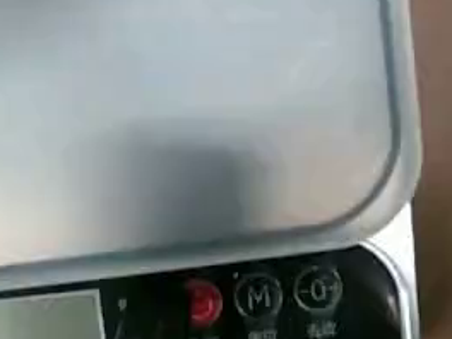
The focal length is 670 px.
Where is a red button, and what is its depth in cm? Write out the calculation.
Pixel: (204, 297)
Endpoints: (201, 280), (208, 325)
Apparent size = √((208 − 201)² + (325 − 280)²) = 46 px
True size ≈ 1.1 cm
Distance = focal length × true size / apparent size = 670 × 1.1 / 46 = 16.0 cm
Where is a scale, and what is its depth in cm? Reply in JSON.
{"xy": [64, 45], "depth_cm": 13.9}
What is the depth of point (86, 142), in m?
0.141
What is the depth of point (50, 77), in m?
0.139
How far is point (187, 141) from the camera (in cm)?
14.1
